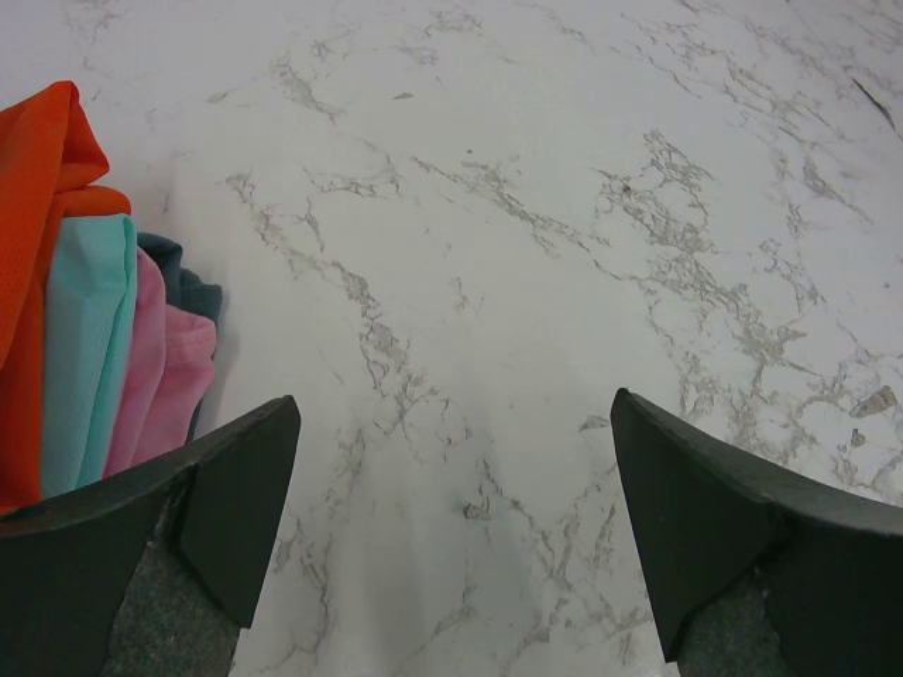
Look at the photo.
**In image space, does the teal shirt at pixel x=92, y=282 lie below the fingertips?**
no

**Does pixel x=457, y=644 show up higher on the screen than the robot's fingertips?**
no

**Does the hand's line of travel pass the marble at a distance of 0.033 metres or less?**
no

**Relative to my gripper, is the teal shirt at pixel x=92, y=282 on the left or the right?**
left

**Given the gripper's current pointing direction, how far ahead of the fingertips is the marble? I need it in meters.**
0.150

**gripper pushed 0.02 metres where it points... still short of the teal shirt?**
yes

